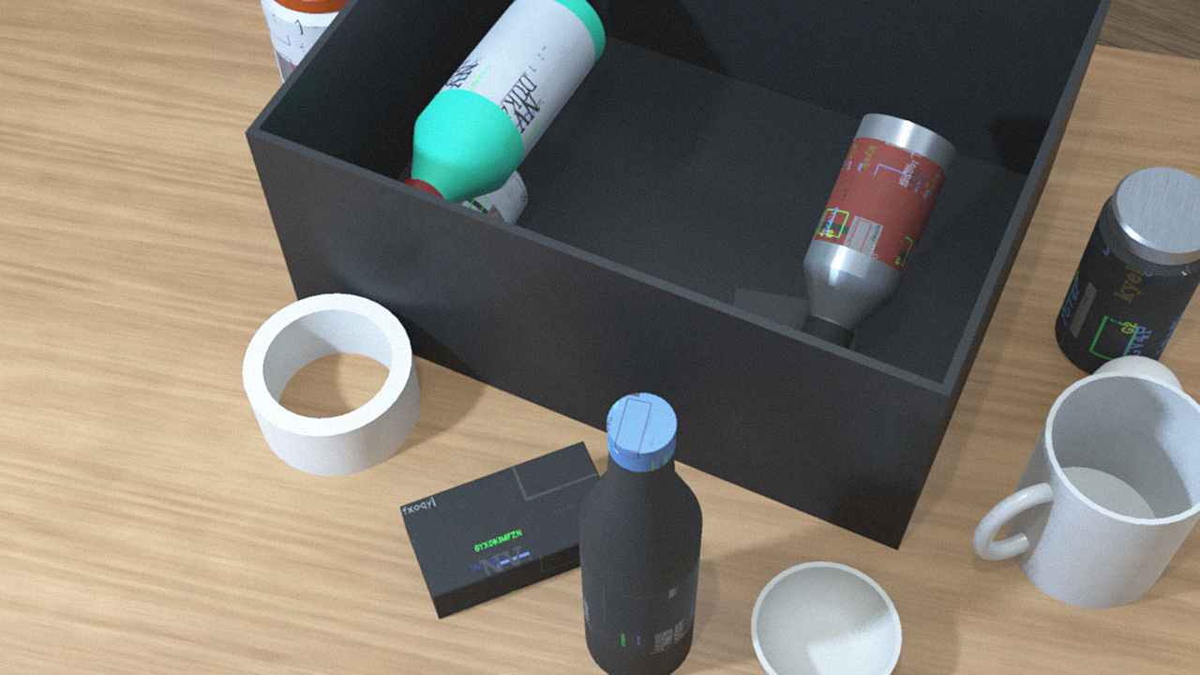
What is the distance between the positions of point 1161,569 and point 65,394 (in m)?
0.651

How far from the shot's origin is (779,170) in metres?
1.035

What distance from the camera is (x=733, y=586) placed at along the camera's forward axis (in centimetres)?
87.3

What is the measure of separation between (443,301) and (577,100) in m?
0.243

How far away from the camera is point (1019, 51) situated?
94.7 centimetres

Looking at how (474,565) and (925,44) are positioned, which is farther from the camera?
(925,44)

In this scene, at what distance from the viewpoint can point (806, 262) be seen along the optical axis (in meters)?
0.901

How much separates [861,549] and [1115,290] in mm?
205

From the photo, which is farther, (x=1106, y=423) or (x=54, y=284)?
(x=54, y=284)

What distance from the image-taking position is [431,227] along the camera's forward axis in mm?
831

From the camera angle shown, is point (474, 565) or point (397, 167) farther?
point (397, 167)

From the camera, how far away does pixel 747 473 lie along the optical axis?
2.922ft

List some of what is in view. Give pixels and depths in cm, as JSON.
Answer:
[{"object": "box", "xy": [501, 530], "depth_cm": 86.0}, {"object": "bottle", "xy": [639, 546], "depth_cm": 71.4}]

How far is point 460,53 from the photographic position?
105.9cm

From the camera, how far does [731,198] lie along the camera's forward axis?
3.354ft

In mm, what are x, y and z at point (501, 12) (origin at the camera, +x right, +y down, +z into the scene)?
(-70, -231, 1098)

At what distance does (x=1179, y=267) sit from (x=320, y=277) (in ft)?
1.627

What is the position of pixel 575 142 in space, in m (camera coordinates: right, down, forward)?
(-0.017, -0.132, 1.051)
